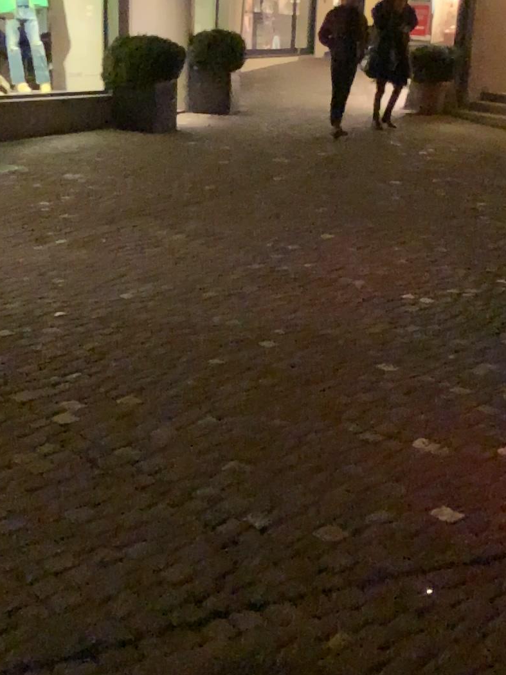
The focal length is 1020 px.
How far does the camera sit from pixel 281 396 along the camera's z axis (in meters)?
4.13

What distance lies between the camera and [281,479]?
3411 mm

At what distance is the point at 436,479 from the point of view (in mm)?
3469

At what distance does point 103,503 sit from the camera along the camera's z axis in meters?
3.18

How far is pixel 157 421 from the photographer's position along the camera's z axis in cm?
383

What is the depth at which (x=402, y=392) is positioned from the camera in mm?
4249

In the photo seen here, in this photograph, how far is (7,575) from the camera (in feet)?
8.97

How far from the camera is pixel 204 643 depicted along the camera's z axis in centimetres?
249
